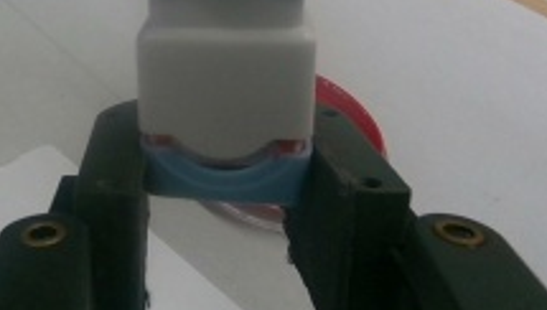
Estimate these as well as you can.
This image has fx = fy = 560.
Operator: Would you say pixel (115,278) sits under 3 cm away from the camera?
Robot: No.
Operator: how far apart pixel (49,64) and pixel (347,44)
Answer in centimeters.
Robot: 15.2 cm.
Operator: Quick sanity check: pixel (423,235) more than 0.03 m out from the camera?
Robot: Yes.
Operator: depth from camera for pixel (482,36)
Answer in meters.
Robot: 0.343 m.
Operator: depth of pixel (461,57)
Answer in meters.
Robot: 0.318 m.
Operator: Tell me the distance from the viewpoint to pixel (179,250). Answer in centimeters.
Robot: 17.0 cm.
